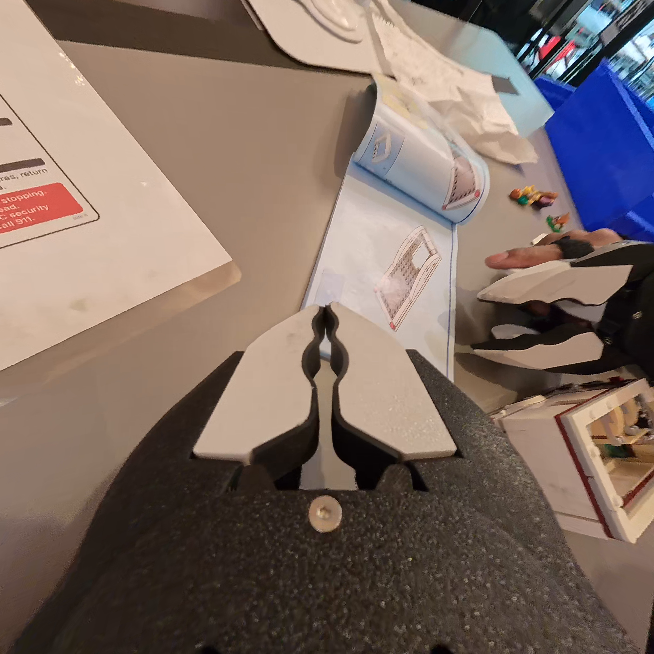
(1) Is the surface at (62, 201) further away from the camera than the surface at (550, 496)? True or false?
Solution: False
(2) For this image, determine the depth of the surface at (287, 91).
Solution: 9.9 inches
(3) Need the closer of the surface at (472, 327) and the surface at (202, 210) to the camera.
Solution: The surface at (202, 210)
